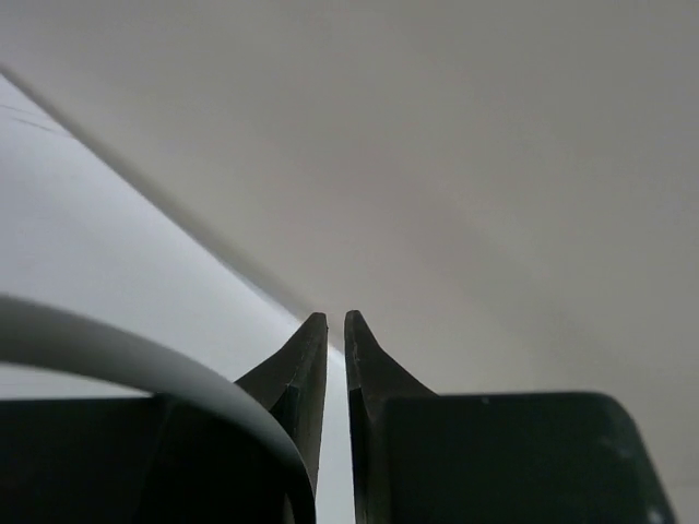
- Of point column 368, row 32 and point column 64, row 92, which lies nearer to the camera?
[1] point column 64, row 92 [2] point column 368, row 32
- 2
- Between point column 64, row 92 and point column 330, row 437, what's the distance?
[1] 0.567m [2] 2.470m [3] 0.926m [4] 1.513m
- 1
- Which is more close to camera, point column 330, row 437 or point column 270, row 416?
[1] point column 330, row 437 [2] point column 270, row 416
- 2
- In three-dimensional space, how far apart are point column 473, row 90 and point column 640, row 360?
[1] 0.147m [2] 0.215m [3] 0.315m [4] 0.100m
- 3
